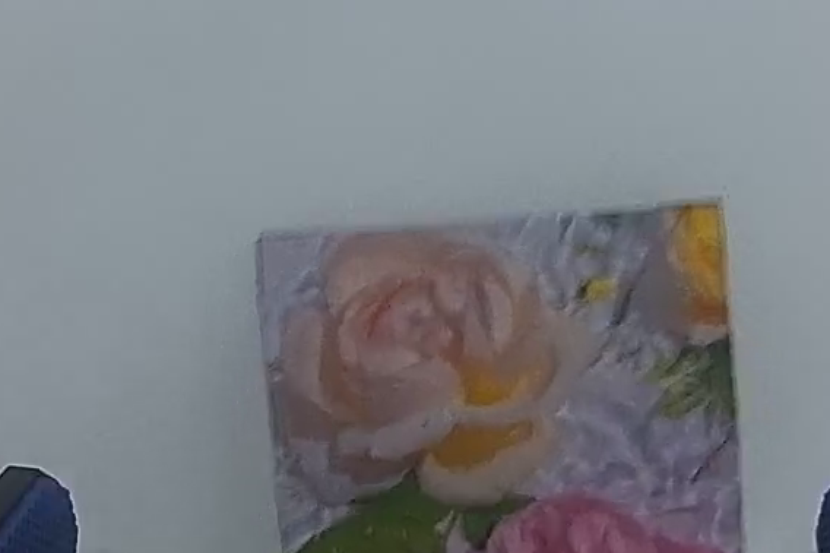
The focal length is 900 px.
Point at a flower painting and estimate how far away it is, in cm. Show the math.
Position in the image: (501, 411)
Endpoints: (276, 457), (735, 423)
Apparent size = √((735 - 276)² + (457 - 423)²) = 460 px
Actual size ≈ 29.3 cm
Distance from the camera = focal length · actual size / apparent size = 900 · 29.3 / 460 = 57.3 cm
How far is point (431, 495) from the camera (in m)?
0.537
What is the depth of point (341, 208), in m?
0.573
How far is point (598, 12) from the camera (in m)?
0.584
